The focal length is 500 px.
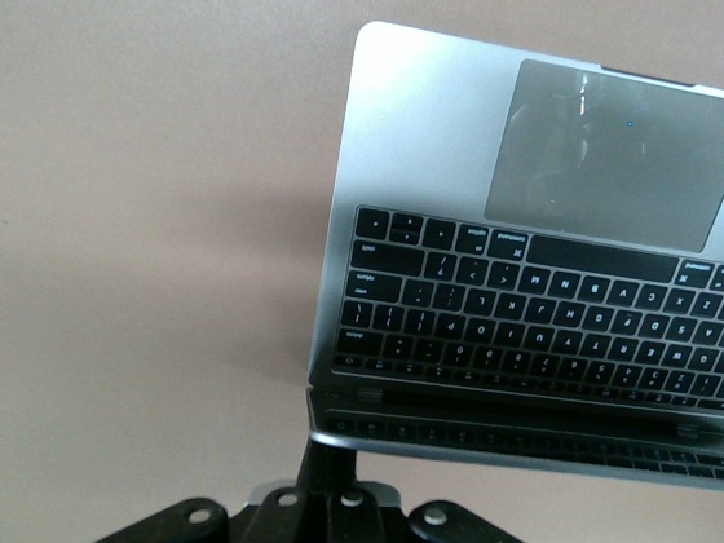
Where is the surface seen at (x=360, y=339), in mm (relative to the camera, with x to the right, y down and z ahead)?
(-1, 41, 302)

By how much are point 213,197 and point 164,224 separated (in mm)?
32

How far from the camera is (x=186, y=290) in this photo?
0.957ft

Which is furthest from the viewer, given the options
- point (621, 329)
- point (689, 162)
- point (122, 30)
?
point (621, 329)

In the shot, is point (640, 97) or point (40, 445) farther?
point (40, 445)

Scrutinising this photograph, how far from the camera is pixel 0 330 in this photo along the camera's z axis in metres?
0.29

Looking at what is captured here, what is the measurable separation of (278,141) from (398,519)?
0.664ft

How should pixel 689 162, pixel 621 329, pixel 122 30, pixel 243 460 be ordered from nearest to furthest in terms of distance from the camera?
1. pixel 122 30
2. pixel 689 162
3. pixel 621 329
4. pixel 243 460

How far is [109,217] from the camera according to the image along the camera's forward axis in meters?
0.28

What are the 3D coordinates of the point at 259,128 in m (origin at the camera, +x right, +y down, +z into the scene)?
(-0.054, -0.075, 0.263)

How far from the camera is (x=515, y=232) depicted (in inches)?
11.11

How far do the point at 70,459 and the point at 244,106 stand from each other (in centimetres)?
25.7

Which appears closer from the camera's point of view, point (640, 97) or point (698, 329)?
point (640, 97)

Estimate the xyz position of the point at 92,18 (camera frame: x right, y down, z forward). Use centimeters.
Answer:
(-13.1, -12.3, 24.2)

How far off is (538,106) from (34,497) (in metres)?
0.40

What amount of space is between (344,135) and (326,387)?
6.03 inches

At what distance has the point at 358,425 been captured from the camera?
0.875 feet

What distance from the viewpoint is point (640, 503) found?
0.36m

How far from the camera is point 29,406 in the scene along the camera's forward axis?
313 millimetres

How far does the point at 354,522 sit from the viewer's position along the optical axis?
4.25 inches

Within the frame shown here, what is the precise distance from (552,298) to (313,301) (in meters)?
0.14

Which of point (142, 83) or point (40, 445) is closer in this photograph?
point (142, 83)

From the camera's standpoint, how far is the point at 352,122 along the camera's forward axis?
0.849ft
